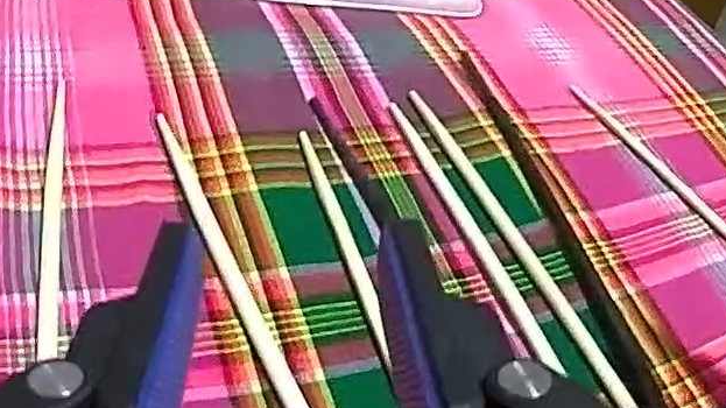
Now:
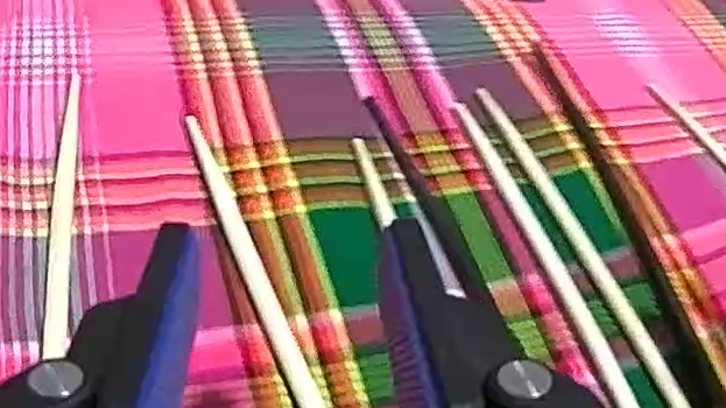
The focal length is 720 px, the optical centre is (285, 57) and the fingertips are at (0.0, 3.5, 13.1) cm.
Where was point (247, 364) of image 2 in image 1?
[209, 310]
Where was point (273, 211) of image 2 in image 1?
[230, 190]
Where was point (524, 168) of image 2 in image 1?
[450, 156]
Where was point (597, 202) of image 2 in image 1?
[516, 184]
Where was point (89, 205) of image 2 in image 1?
[75, 186]
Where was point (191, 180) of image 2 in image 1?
[161, 165]
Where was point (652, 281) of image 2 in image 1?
[566, 250]
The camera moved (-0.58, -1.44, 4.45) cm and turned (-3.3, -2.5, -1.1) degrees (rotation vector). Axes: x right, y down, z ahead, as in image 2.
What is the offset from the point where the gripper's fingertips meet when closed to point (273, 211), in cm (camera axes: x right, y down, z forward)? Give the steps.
Match in image 1: (230, 190)
Lens distortion: small
Corrected for the turn = (230, 190) rotated by (3.3, 2.5, 1.1) degrees = (260, 146)
Disparity in y = 146 - 211 = -65 px
Pixels from centre = 146 - 57 = 89 px
Depth = (focal length · move down - pixels from centre · move ahead) / disparity = (720 · (-1.44) - 89 · 4.45) / (-65) = (-1036.8 - 396.05) / (-65) = -1432.85 / (-65) = 22.0 cm
Right of the camera = (x - centre x) · depth / focal length = (273 - 285) · 22.0 / 720 = -0.4 cm
Down from the camera = (y - centre y) · depth / focal length = (211 - 57) · 22.0 / 720 = 4.7 cm
Offset = (right, down, depth) - fingertips = (-0.4, 4.7, 22.0) - (0.0, 3.5, 13.1) = (-0.4, 1.2, 8.9) cm
Is that point where the fingertips would close? no
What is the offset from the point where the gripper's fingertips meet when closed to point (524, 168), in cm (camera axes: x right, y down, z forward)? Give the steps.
Match in image 1: (450, 156)
Lens distortion: small
Corrected for the turn = (450, 156) rotated by (3.3, 2.5, 1.1) degrees = (481, 118)
Disparity in y = 118 - 168 = -50 px
Pixels from centre = 118 - 57 = 61 px
Depth = (focal length · move down - pixels from centre · move ahead) / disparity = (720 · (-1.44) - 61 · 4.45) / (-50) = (-1036.8 - 271.45) / (-50) = -1308.25 / (-50) = 26.2 cm
Right of the camera ≈ 9.2 cm
Down from the camera ≈ 4.2 cm
Offset = (right, down, depth) - fingertips = (9.2, 4.2, 26.2) - (0.0, 3.5, 13.1) = (9.2, 0.7, 13.1) cm
Is that point where the fingertips would close? no
